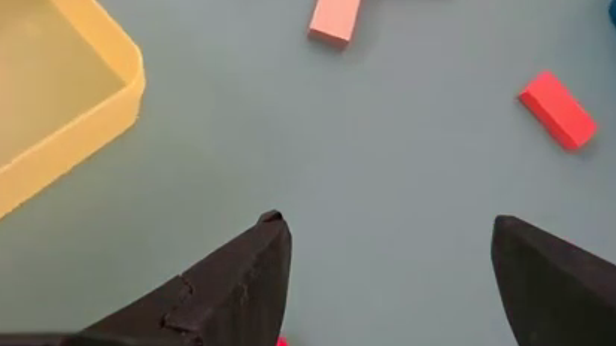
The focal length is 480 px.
A hand reaching in from which edge of the photo is more likely to knock the orange bar at (555, 111), left or right? Right
For someone facing the lens head-on, which arm, left or right, would have to reach across their body to touch the orange bar at (555, 111)? Right
